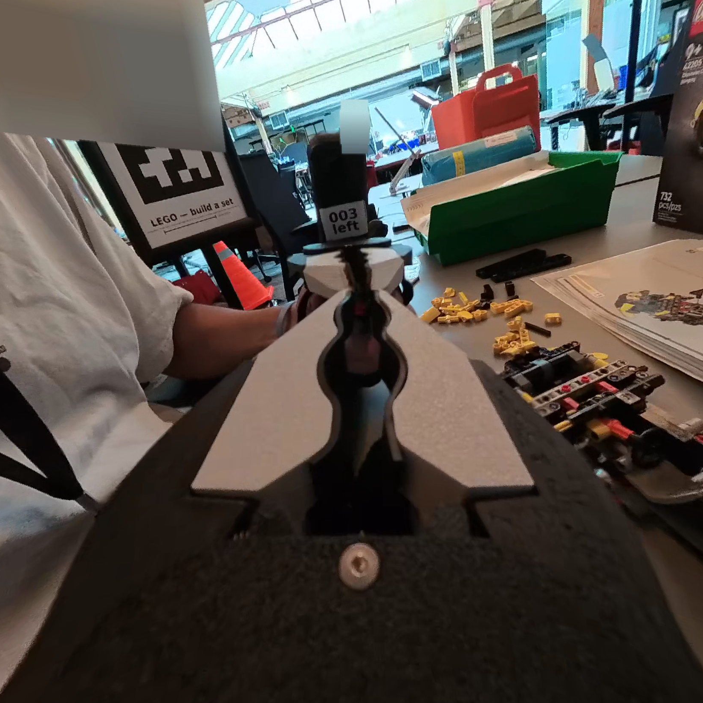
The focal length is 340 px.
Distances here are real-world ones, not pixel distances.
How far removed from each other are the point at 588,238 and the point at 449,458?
1.873ft

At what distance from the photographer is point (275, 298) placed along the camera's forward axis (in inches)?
112.51

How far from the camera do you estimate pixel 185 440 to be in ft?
0.250

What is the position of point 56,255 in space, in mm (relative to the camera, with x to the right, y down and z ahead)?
(-238, -80, 285)

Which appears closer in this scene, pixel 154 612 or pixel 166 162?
pixel 154 612

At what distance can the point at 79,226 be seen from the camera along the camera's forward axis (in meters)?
0.322

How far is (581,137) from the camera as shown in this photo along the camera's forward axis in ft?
10.128

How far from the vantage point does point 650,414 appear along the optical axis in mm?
185

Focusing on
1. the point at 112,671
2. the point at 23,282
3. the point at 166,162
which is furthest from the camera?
the point at 166,162

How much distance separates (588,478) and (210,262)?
718mm

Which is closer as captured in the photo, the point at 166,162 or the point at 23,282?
the point at 23,282

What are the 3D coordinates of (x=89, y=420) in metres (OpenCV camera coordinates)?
(-0.201, 0.051, 0.280)

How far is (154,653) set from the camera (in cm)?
4.6

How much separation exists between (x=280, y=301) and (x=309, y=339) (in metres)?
2.725

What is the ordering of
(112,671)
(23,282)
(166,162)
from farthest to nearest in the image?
(166,162), (23,282), (112,671)

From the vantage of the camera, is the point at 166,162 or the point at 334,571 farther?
the point at 166,162

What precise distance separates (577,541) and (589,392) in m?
0.215

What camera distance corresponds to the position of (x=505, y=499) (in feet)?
0.208

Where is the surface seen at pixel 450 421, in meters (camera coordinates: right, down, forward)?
(0.023, 0.015, 0.077)

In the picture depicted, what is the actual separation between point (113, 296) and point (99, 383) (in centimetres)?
8.0

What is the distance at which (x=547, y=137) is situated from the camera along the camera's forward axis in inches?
143.95

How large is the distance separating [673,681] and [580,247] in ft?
1.815

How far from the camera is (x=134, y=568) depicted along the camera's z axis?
5.7cm
